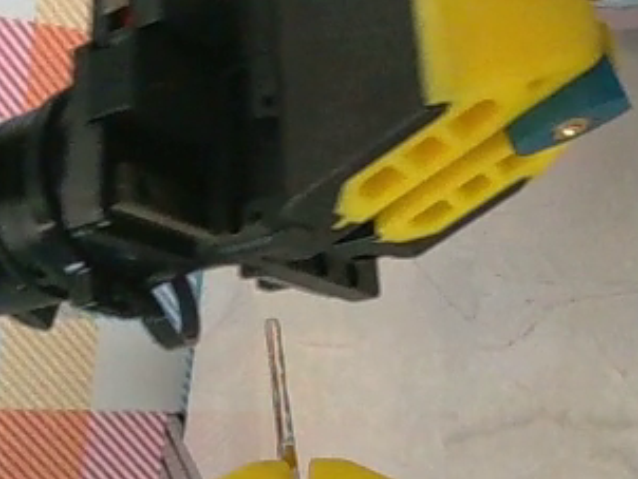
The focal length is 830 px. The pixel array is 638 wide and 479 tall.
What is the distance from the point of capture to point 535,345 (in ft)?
0.94

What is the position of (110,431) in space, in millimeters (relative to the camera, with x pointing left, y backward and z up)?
(200, -797, -183)

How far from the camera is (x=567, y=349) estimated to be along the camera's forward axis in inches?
10.64

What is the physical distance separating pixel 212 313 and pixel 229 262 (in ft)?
1.64

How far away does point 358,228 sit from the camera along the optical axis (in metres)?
0.19

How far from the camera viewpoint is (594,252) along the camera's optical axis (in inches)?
10.29

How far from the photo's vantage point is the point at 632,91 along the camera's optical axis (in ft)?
0.82

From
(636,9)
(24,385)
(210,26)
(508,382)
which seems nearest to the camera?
(210,26)

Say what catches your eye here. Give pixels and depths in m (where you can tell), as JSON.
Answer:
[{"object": "key", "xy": [279, 393]}, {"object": "padlock", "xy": [577, 115], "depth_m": 0.165}]

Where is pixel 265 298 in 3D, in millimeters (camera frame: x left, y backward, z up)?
(37, -562, -39)

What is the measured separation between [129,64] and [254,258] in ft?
0.16

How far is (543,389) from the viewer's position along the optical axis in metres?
0.28

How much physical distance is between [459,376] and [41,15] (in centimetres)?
54.9

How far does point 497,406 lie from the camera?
0.995ft

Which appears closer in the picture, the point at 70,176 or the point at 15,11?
the point at 70,176

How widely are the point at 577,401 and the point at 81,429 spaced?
61.9cm

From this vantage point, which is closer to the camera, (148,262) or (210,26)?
(210,26)

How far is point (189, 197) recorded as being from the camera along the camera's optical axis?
180 millimetres
